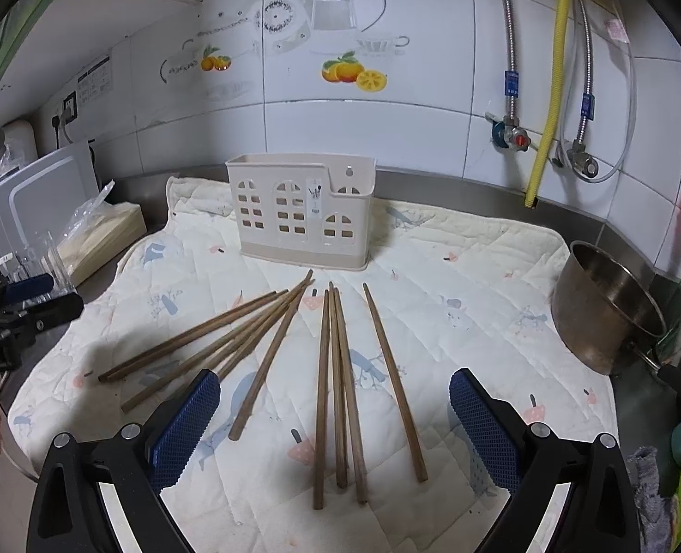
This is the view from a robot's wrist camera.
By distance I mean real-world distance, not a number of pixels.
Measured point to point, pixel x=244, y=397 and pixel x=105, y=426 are 15.0cm apart.
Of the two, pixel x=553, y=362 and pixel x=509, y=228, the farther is pixel x=509, y=228.
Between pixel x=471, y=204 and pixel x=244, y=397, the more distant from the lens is pixel x=471, y=204.
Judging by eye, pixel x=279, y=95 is 38.8cm from the camera.
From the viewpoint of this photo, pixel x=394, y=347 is 27.2cm away.
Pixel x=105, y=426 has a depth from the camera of 16.8cm.
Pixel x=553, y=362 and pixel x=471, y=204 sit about 26.7cm from each other.
